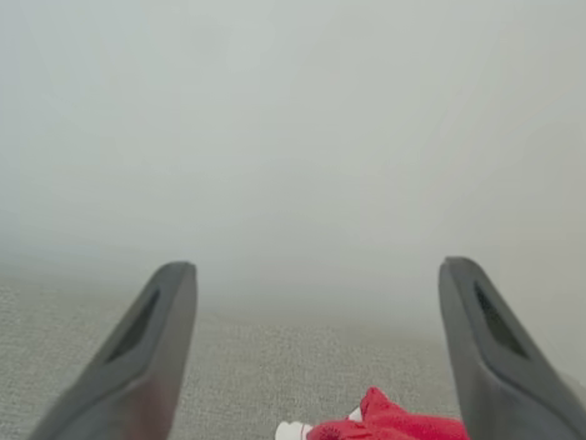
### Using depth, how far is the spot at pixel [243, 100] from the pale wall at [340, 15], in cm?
~9.1 centimeters

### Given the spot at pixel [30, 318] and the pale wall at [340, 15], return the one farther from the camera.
the pale wall at [340, 15]

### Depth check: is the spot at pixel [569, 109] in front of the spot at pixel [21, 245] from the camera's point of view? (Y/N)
Y

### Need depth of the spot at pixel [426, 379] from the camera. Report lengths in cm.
~36.8 centimeters

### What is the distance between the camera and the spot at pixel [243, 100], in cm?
~45.5 centimeters

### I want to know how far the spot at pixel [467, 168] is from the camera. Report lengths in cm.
~46.3 centimeters

